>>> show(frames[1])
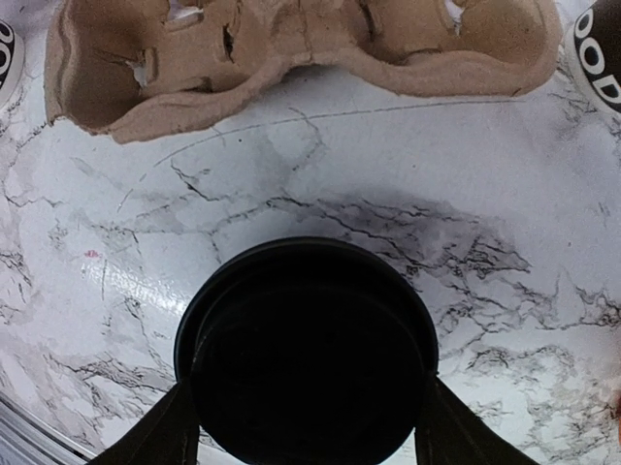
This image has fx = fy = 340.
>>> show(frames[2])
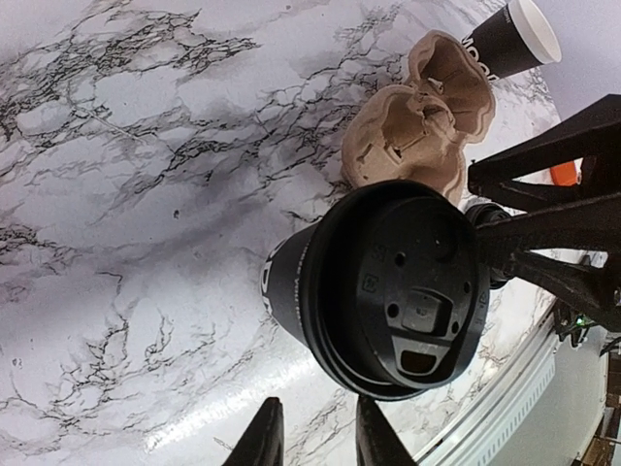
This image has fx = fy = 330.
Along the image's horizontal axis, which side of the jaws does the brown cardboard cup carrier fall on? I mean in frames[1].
Left.

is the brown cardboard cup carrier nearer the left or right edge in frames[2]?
Right.

